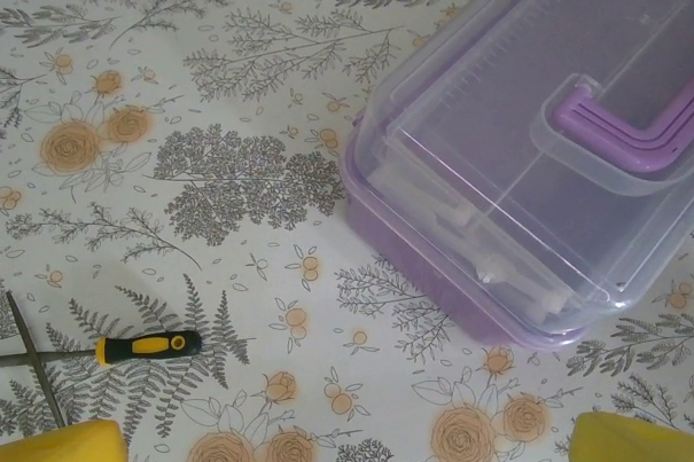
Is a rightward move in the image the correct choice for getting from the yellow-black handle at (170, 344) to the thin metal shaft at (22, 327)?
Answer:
No.
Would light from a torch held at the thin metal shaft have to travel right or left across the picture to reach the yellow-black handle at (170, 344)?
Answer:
Right.
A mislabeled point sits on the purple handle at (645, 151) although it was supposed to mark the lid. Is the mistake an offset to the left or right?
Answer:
Right.
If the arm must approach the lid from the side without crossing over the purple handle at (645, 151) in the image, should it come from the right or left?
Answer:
Left.
